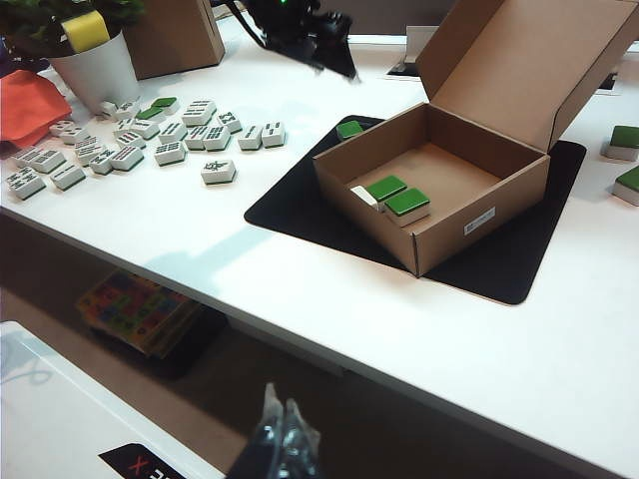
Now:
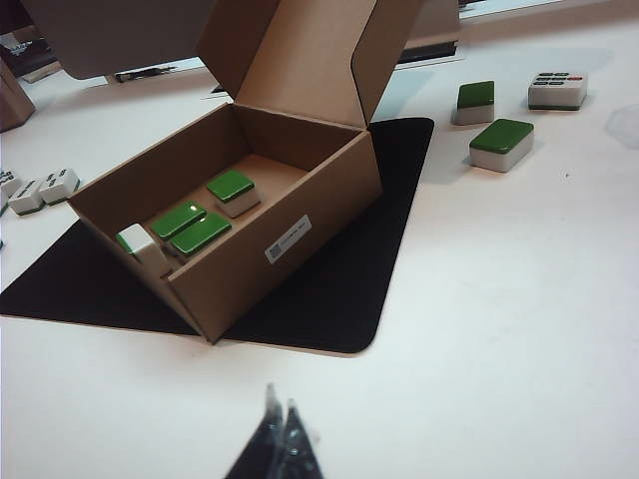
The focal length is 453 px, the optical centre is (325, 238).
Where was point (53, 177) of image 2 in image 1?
[270, 127]
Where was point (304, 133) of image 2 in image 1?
[489, 142]
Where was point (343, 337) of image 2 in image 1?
[506, 294]
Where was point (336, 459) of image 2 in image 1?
[504, 359]
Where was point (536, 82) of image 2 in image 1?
out of view
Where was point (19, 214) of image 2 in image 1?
[242, 149]
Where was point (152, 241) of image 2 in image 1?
[375, 201]
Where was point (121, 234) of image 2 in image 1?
[353, 190]
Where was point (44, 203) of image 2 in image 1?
[261, 145]
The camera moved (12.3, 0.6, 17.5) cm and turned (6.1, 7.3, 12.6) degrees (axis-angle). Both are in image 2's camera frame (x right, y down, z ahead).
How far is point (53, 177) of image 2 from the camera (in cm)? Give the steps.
Match in image 1: (270, 127)
Lens distortion: small
With the camera's turn undone = (270, 127) rotated by (-6.1, -7.3, -12.6) degrees = (194, 195)
Shift in x = 194 − 53 = 141 px
Pixels from centre = 194 − 325 = -131 px
Depth = (focal length × move right − pixels from centre × move ahead) / shift = (453 × 12.3 − (-131) × 17.5) / 141 = (5571.9 − (-2292.5)) / 141 = 7864.4 / 141 = 55.8 cm
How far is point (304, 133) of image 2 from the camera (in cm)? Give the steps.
Match in image 1: (489, 142)
Lens distortion: small
With the camera's turn undone = (489, 142) rotated by (-6.1, -7.3, -12.6) degrees = (406, 168)
Shift in x = 406 − 304 = 102 px
Pixels from centre = 406 − 325 = 81 px
Depth = (focal length × move right − pixels from centre × move ahead) / shift = (453 × 12.3 − 81 × 17.5) / 102 = (5571.9 − 1417.5) / 102 = 4154.4 / 102 = 40.7 cm
